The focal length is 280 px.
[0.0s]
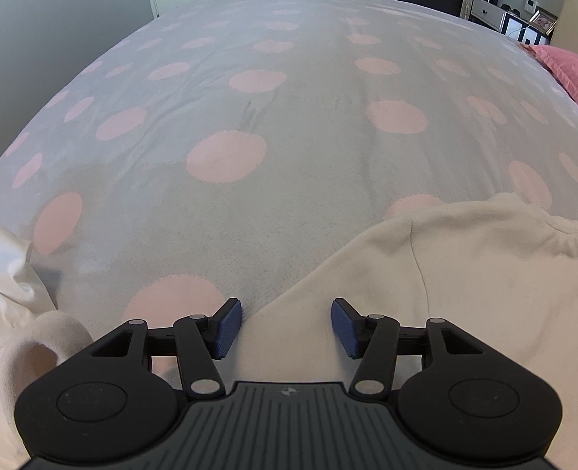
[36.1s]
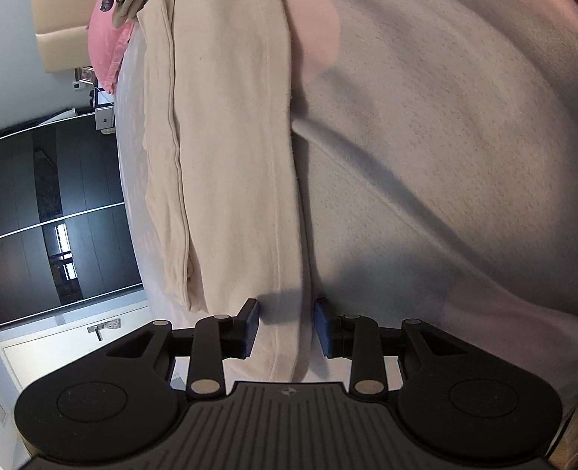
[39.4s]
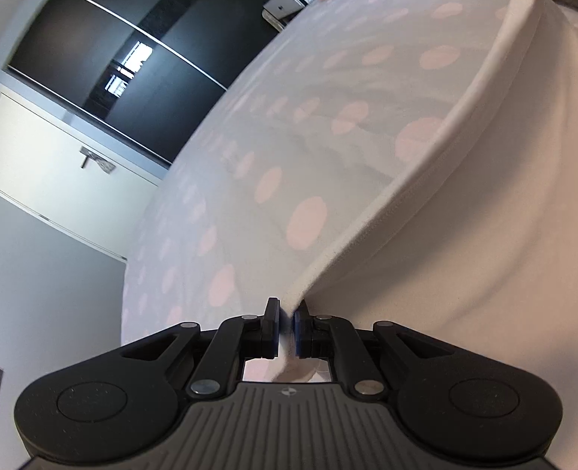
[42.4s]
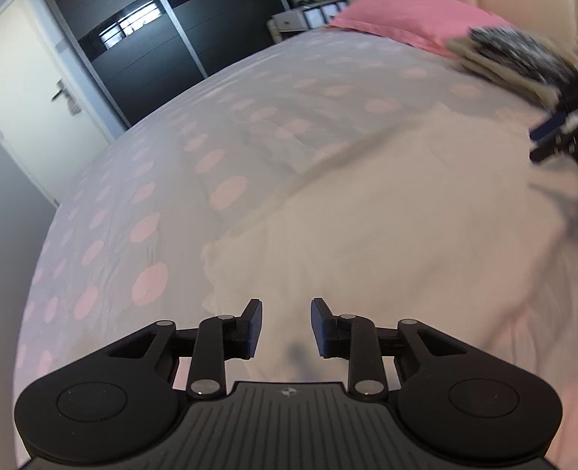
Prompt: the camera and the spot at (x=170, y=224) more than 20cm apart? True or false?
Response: true

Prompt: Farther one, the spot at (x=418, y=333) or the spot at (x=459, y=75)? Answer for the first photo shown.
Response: the spot at (x=459, y=75)

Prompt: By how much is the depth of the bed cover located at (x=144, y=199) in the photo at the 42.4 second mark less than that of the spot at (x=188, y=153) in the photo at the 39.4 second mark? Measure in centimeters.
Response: 53.8cm

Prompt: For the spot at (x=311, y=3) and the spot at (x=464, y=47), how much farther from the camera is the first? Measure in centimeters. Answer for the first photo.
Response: 14.9cm

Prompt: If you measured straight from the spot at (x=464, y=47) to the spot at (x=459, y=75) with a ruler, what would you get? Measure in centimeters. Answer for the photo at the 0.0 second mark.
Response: 28.6cm

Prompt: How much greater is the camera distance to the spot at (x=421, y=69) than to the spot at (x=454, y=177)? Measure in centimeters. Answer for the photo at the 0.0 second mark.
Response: 14.3cm

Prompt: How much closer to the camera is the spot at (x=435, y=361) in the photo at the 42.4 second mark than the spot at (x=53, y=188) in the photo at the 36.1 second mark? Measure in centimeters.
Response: 172.5cm

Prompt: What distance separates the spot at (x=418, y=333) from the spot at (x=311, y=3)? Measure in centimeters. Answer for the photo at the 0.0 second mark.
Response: 94.4cm

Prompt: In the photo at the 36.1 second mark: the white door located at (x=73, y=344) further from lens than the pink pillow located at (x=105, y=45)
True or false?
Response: true

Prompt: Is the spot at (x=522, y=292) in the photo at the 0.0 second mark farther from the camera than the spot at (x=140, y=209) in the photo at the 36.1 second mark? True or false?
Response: false

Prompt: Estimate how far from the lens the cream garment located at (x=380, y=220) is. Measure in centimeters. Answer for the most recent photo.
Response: 29.7cm

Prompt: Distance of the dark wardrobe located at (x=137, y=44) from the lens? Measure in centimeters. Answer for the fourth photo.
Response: 155.7cm

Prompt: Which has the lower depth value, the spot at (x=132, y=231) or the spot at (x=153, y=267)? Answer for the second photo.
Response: the spot at (x=153, y=267)

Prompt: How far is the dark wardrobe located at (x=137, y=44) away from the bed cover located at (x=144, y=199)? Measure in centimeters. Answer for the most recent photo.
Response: 192.2cm

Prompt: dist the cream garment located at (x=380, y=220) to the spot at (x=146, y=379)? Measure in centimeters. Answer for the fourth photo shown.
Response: 28.1cm

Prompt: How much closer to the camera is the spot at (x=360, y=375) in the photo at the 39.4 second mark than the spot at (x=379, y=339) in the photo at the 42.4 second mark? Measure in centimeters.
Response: 2.7cm

